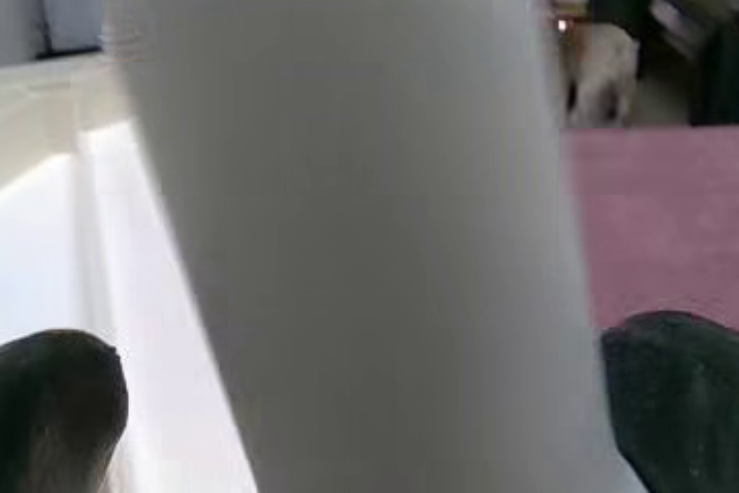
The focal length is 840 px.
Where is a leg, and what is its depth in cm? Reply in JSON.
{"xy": [398, 315], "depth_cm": 6.4}
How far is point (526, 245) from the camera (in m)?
0.066
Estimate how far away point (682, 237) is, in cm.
34.5
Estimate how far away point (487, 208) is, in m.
0.063
